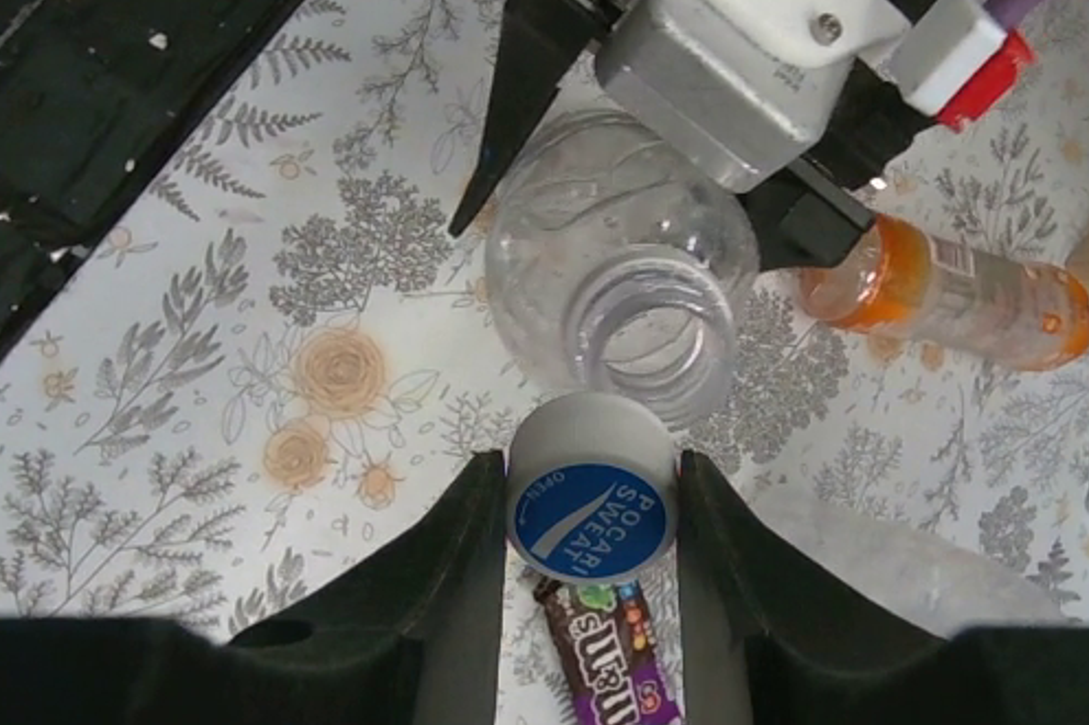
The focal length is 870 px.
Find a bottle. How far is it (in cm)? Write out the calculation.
Position in the image: (907, 282)
Edges: (948, 346), (971, 250)
Apparent size = √((971 - 948)² + (346 - 250)²) = 99 px
Real size ≈ 5.3 cm
Distance = focal length · real size / apparent size = 870 · 5.3 / 99 = 46.6 cm
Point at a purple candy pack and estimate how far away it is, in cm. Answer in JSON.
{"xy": [600, 622], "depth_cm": 43.1}
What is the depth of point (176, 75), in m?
0.35
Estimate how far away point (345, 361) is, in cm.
38.9
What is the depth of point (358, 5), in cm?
37.7
